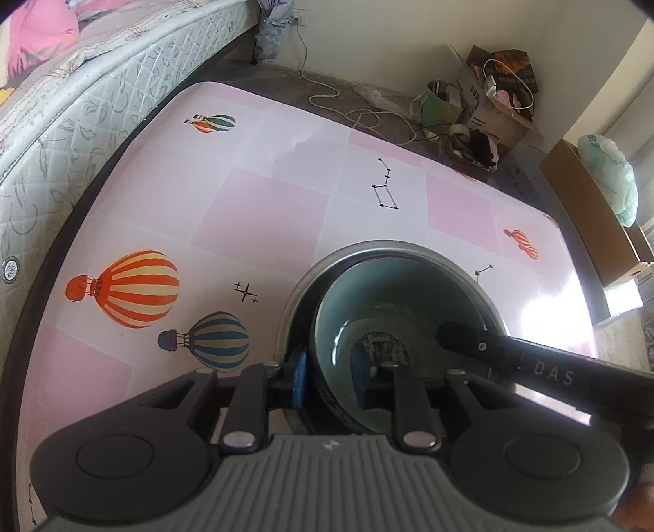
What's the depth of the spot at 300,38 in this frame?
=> ~1.182 m
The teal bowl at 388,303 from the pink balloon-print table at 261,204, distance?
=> ~0.141 m
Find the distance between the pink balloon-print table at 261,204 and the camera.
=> ~0.258 m
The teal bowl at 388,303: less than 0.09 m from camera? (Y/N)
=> N
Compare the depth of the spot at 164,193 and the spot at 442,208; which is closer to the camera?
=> the spot at 164,193
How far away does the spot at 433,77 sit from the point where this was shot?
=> ~1.264 m
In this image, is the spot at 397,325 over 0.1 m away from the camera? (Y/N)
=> Y
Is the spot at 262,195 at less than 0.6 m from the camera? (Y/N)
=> Y
